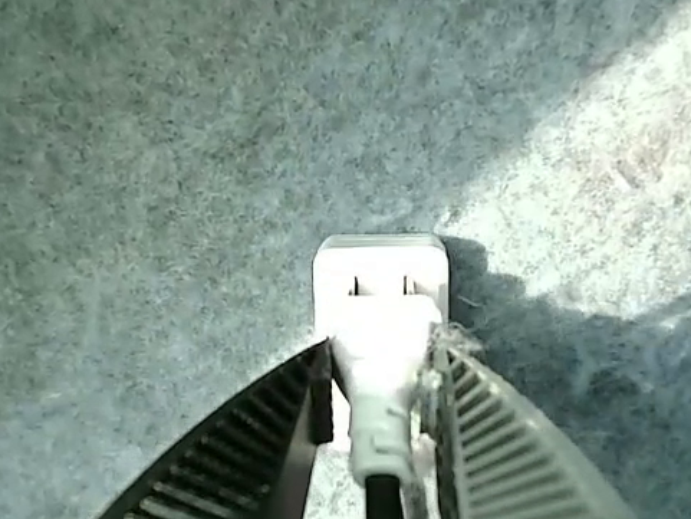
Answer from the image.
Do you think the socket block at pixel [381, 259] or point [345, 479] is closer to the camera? the socket block at pixel [381, 259]
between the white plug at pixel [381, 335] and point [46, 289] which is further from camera point [46, 289]
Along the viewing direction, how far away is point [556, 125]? 122 mm
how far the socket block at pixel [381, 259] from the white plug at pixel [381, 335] 15 mm
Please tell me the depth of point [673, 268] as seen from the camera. 129 mm
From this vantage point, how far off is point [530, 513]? 80 mm
